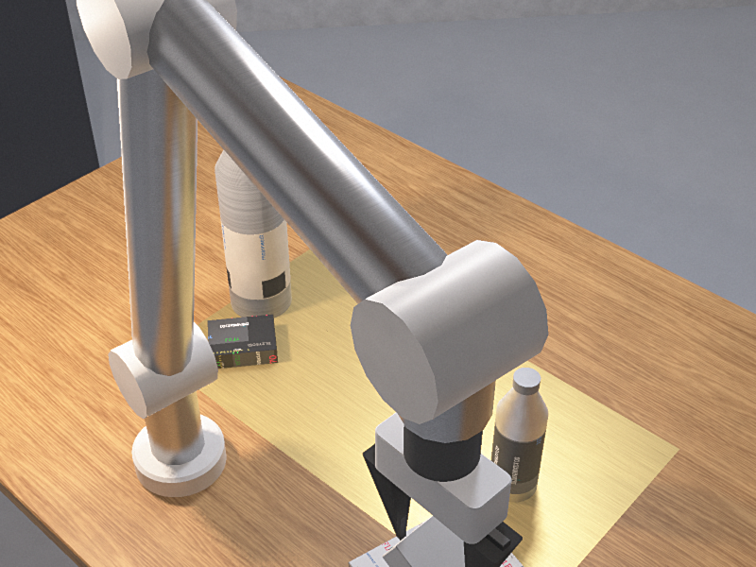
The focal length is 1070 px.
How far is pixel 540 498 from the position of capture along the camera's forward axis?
50.18 inches

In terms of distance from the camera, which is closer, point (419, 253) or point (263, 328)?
point (419, 253)

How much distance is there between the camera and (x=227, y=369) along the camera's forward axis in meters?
1.43

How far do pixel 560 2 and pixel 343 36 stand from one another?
0.79 meters

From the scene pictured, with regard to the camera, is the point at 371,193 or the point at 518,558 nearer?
the point at 371,193

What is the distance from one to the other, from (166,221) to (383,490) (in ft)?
1.07

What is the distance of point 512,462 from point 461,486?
51.0 cm

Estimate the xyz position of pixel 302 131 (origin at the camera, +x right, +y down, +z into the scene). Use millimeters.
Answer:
(-50, -102, 715)

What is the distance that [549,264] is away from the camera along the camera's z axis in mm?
1602

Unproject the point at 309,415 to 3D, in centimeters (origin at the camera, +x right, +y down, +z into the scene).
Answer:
(-8.8, 16.9, 137.3)

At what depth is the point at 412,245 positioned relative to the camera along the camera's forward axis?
66.8 cm

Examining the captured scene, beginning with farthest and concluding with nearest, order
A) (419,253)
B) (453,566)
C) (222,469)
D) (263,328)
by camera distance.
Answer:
1. (263,328)
2. (222,469)
3. (453,566)
4. (419,253)

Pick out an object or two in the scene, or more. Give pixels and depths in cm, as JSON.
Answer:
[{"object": "bottle", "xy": [252, 245], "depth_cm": 141.6}]

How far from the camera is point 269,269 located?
4.763 ft

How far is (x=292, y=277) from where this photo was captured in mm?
1578

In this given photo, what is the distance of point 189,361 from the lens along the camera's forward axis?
1.17m

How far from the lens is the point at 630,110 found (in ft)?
11.05

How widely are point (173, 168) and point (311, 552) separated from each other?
1.686 ft
